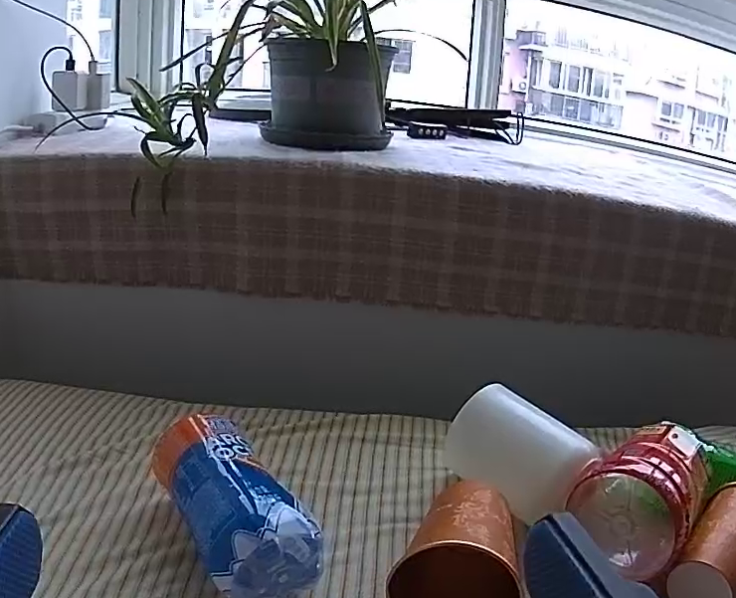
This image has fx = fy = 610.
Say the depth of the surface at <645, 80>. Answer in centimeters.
roughly 126.7 cm

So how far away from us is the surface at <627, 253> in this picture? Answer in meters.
roughly 0.575 m

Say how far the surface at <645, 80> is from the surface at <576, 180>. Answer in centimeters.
roughly 87.5 cm

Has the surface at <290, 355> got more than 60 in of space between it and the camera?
no

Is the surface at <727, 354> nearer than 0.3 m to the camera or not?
no

